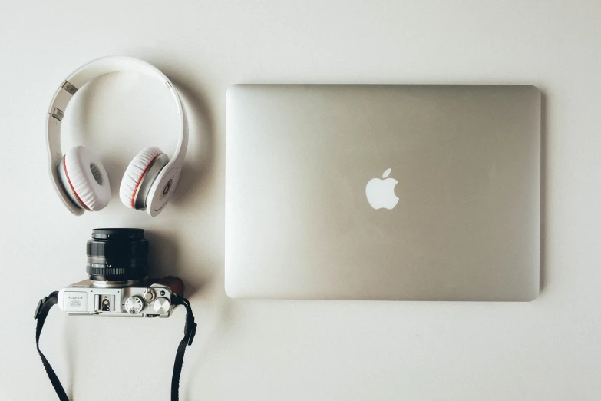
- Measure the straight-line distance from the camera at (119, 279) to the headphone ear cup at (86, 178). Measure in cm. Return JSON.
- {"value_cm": 11.5}
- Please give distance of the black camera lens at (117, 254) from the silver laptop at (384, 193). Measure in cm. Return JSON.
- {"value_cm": 30.2}
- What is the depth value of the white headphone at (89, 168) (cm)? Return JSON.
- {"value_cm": 46.4}
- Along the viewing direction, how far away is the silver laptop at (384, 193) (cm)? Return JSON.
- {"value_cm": 47.6}
